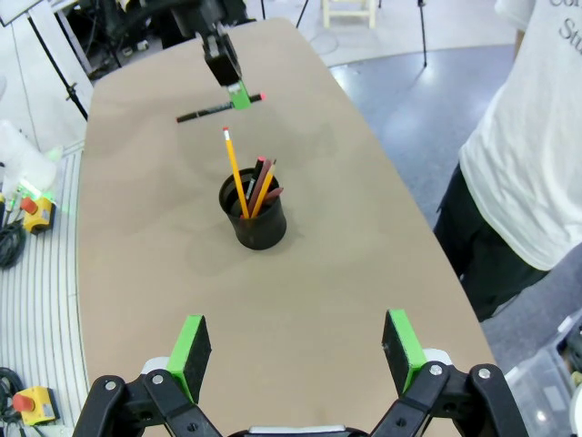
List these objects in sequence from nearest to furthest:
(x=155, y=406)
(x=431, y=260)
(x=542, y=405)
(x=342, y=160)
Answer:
1. (x=155, y=406)
2. (x=431, y=260)
3. (x=342, y=160)
4. (x=542, y=405)

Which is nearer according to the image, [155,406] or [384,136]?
[155,406]

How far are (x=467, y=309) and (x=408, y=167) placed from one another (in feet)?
4.663

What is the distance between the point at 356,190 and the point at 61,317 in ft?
2.282

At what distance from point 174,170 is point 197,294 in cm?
25.1

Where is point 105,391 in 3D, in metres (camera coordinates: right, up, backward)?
(-0.058, -0.052, -0.083)

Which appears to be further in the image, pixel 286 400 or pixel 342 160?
pixel 342 160

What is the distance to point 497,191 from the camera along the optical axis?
55.7 cm

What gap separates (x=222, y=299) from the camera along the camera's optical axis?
0.471 meters

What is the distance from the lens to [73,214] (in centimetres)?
73.9

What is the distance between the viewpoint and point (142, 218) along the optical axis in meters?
0.550

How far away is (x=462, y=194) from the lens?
0.699 m

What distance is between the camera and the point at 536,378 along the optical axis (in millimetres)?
1056

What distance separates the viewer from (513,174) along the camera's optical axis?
503 mm

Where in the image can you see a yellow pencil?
(235, 170)

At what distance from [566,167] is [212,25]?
56.0cm

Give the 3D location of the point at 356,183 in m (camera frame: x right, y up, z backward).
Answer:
(0.111, 0.073, -0.545)

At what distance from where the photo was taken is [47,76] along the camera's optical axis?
4.324ft
